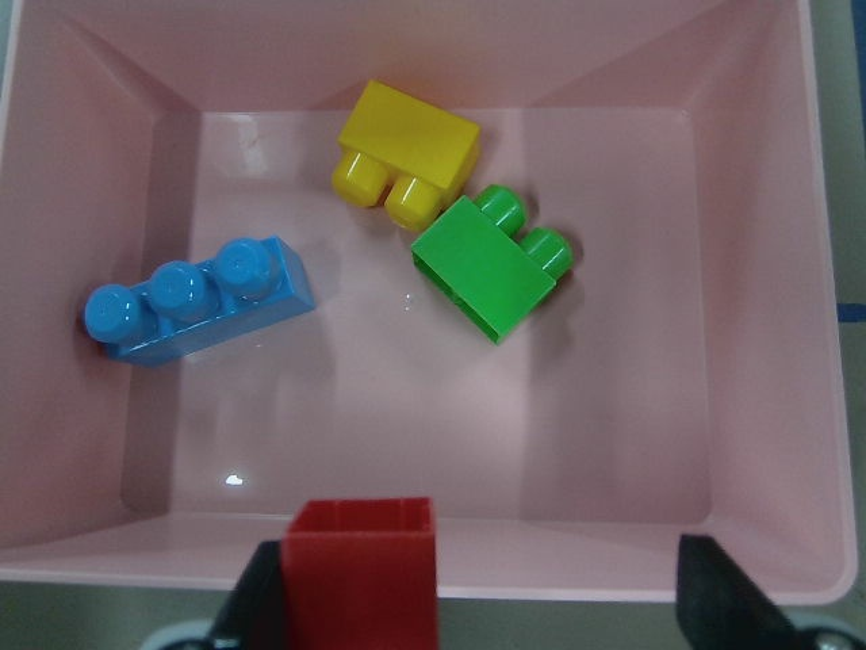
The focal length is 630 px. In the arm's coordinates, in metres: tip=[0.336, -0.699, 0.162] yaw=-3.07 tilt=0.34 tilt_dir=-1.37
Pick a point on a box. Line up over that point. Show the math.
Box: pixel (666, 402)
Where the gripper would land: (476, 512)
Error right in the picture ~ 0.098 m
Error up in the picture ~ 0.053 m
Picture right, in the arm's axes = (cos(yaw), sin(yaw)) = (cos(-3.07), sin(-3.07)) = (-0.997, -0.072)
Picture up, in the arm's axes = (-sin(yaw), cos(yaw)) = (0.072, -0.997)
Move = error right * picture right + error up * picture up = 0.098 * (-0.997, -0.072) + 0.053 * (0.072, -0.997) = (-0.094, -0.060) m
Target = tip + move = (0.336, -0.699) + (-0.094, -0.060) = (0.242, -0.759) m
Length of the move = sqrt((-0.094)**2 + (-0.060)**2) = 0.112 m
Already lined up (within 0.02 m)? 0.112 >= 0.02, so no
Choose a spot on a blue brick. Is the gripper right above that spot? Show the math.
Blue brick: pixel (245, 290)
Where the gripper would land: (476, 512)
Error right in the picture ~ -0.101 m
Error up in the picture ~ 0.100 m
Picture right, in the arm's axes = (cos(yaw), sin(yaw)) = (cos(-3.07), sin(-3.07)) = (-0.997, -0.072)
Picture up, in the arm's axes = (-sin(yaw), cos(yaw)) = (0.072, -0.997)
Move = error right * picture right + error up * picture up = -0.101 * (-0.997, -0.072) + 0.100 * (0.072, -0.997) = (0.108, -0.092) m
Target = tip + move = (0.336, -0.699) + (0.108, -0.092) = (0.444, -0.791) m
Length of the move = sqrt(0.108**2 + (-0.092)**2) = 0.142 m
Lined up (within 0.02 m)? 0.142 >= 0.02, so no
